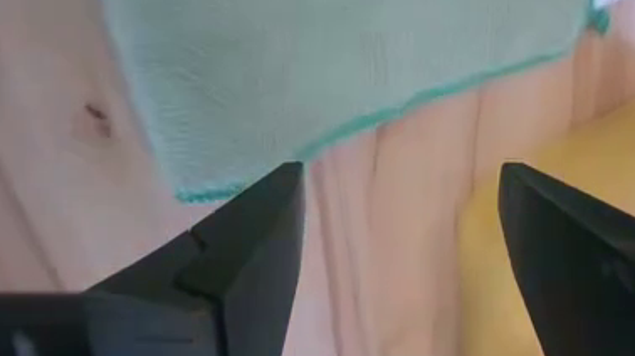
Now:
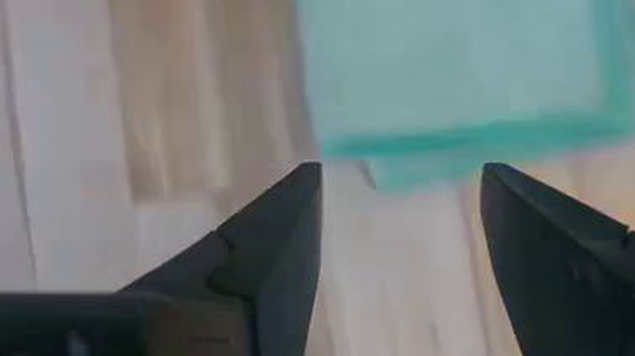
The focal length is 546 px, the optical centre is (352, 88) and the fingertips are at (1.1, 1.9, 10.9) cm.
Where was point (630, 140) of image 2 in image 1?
[544, 65]
